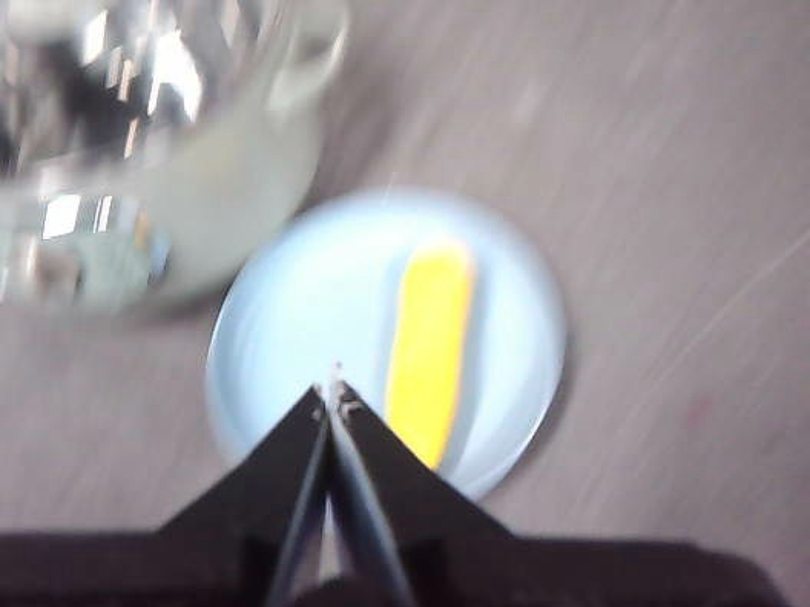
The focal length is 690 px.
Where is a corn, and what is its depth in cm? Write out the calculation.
Location: (428, 331)
Edges: (391, 347), (463, 357)
Span in pixels = √((463 − 391)² + (357 − 347)²) = 73 px
Actual span ≈ 3.9 cm
Depth = focal length × actual span / span in pixels = 690 × 3.9 / 73 = 36.9 cm
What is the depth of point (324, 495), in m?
0.116
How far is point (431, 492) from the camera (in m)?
0.090
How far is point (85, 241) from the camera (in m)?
0.372
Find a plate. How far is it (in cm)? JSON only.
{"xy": [306, 316], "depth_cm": 43.5}
